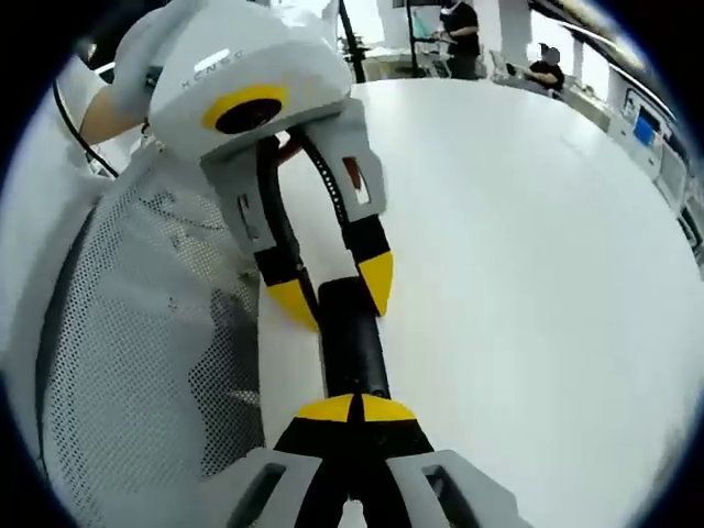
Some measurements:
Operator: ok so pixel x=539, y=276 and pixel x=276, y=431, which one is further away from the camera in this shot
Answer in a sentence.
Robot: Comparing pixel x=539, y=276 with pixel x=276, y=431, the object at greater depth is pixel x=539, y=276.
Operator: how far away is pixel x=276, y=431 from pixel x=384, y=301
No need to be exact. Answer in a sentence.
Robot: The 3D distance between pixel x=384, y=301 and pixel x=276, y=431 comes to 120 millimeters.
Operator: Okay, pixel x=410, y=364 versus pixel x=451, y=198: which one's closer to the camera? Answer in a sentence.
Robot: Between pixel x=410, y=364 and pixel x=451, y=198, the one that comes first in depth is pixel x=410, y=364.
Operator: Tell me the distance from the viewpoint to pixel x=486, y=417. No need to be exact. Answer in a sentence.
Robot: The distance between the lens and pixel x=486, y=417 is 115 millimeters.
Operator: Depth reading at pixel x=447, y=417? No need to be exact. Answer in a sentence.
Robot: From the lens, pixel x=447, y=417 is about 122 millimeters away.
Operator: Find the depth of pixel x=384, y=301. No need to be exact. Answer in a sentence.
Robot: Pixel x=384, y=301 lies at roughly 152 millimeters from the camera.
